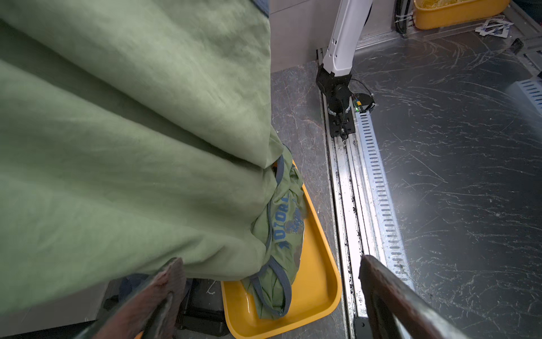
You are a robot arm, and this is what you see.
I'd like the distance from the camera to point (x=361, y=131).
55.4 cm
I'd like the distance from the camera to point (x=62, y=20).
8.0 cm
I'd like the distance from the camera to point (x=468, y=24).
59.6 cm
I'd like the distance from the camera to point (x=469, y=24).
59.4 cm
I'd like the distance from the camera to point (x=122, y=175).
11.8 cm
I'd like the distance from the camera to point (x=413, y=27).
66.6 cm
